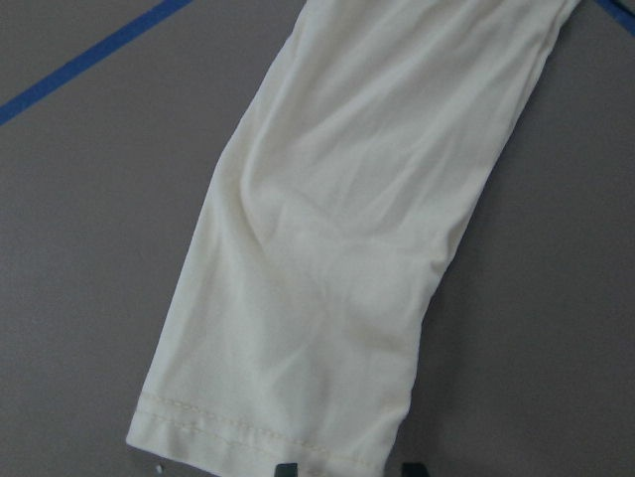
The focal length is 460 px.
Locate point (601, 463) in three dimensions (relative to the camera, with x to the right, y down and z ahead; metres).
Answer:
(0.098, 0.076, 0.158)

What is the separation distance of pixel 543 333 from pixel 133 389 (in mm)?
159

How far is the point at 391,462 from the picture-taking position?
0.165 metres

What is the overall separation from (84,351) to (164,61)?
0.448ft

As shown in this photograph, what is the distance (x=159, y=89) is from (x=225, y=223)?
0.078 metres

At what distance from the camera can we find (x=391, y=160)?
0.613 feet

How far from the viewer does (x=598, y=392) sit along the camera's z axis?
0.535 ft

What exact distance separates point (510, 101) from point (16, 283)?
0.223 meters

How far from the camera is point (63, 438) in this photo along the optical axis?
0.181 meters

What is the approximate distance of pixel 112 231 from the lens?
20.1 cm

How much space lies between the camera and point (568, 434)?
16.1 cm

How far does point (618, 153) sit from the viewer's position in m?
0.183

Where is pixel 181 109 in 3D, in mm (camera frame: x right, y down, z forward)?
(-63, -60, 212)

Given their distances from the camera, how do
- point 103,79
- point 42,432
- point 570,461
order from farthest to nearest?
point 103,79 → point 42,432 → point 570,461

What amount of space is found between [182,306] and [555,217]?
0.151m

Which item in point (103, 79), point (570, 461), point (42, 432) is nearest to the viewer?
point (570, 461)

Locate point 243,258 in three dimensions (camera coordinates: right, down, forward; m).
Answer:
(-0.030, 0.007, 0.184)

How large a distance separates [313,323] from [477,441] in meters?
0.072

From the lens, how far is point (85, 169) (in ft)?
0.690

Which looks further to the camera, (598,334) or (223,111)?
(223,111)

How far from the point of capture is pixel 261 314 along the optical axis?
6.99 inches

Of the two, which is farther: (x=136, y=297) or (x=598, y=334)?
(x=136, y=297)
